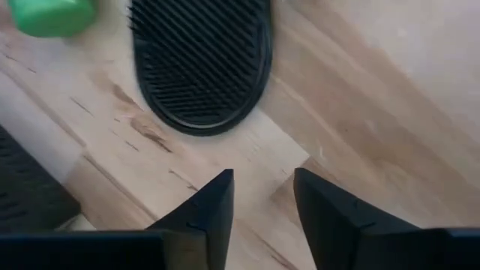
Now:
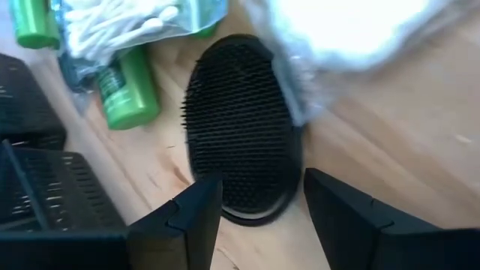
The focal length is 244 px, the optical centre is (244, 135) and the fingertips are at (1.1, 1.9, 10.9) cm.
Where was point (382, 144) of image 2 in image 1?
[341, 40]
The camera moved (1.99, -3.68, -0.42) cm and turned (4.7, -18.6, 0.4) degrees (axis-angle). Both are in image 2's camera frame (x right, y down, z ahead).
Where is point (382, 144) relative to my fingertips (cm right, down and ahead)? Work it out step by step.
Same point in image 1: (341, 40)
Lens distortion: small
With the camera's turn undone = (341, 40) rotated by (-4.7, 18.6, -0.4) degrees = (444, 44)
Shift in y = 44 − 144 = -100 px
Pixels from centre = 44 − 135 = -91 px
Depth = (focal length × move down − pixels from centre × move ahead) / shift = (244 × (-3.68) − (-91) × (-0.42)) / (-100) = (-897.92 − 38.22) / (-100) = -936.14 / (-100) = 9.4 cm
Right of the camera = (x − centre x) × depth / focal length = (382 − 244) × 9.4 / 244 = 5.3 cm
Down from the camera = (y − centre y) × depth / focal length = (144 − 135) × 9.4 / 244 = 0.3 cm
From the fingertips = (right, down, depth) − fingertips = (5.3, 0.3, 9.4) − (1.1, 1.9, 10.9) = (4.2, -1.6, -1.5) cm
Would the fingertips close on that exact spot? no
